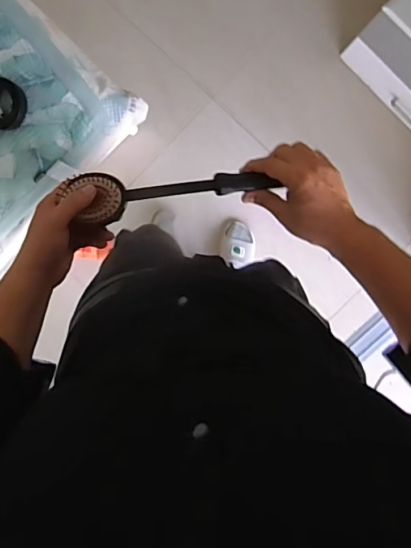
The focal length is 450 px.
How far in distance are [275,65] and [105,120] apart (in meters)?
0.67

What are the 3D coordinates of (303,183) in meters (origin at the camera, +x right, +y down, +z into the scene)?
(0.118, -0.115, 0.548)

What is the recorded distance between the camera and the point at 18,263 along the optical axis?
0.53m

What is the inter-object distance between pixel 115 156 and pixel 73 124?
437 millimetres

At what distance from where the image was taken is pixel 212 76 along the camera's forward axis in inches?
58.14

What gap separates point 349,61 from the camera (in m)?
1.33

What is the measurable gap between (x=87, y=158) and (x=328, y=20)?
3.130 feet

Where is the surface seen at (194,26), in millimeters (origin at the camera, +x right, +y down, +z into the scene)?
(-35, -895, 1481)

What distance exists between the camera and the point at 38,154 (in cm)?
108.3

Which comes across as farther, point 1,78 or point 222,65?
point 222,65

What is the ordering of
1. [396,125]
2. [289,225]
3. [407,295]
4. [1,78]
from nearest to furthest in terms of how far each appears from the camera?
1. [407,295]
2. [289,225]
3. [1,78]
4. [396,125]

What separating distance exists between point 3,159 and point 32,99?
0.571ft

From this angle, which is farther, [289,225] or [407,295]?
[289,225]

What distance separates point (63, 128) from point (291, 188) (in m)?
0.74

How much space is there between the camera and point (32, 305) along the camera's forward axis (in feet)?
1.78

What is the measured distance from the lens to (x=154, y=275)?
0.62 metres

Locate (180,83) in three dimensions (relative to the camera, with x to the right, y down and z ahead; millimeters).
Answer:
(-85, -677, 1488)

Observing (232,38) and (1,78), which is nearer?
(1,78)

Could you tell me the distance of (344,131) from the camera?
4.775 feet

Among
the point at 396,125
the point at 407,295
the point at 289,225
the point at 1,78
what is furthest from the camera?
the point at 396,125

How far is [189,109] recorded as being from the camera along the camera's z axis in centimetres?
148.5

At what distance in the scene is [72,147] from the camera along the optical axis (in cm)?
109.1

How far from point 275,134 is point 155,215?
1.590ft
